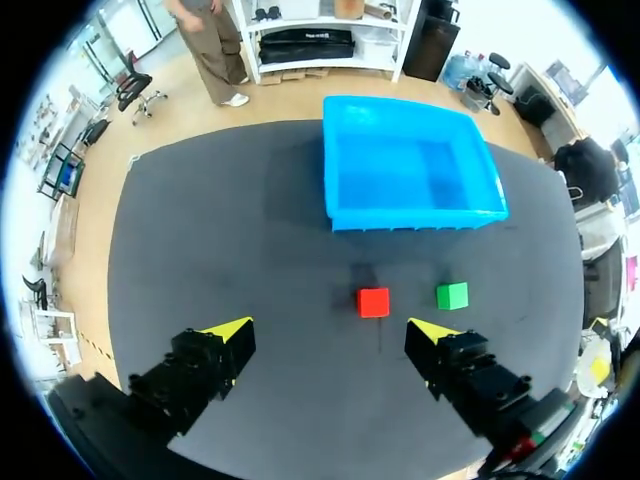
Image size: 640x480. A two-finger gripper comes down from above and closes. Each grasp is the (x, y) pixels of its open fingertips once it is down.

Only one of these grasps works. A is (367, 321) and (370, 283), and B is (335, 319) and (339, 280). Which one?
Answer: A

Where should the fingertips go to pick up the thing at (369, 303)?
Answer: [[348, 303], [391, 301]]

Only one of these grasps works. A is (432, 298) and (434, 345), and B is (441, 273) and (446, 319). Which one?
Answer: B

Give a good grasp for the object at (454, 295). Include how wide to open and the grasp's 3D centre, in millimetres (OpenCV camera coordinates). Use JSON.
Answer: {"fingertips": [[443, 316], [455, 276]], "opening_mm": 55, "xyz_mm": [153, 66, 231]}

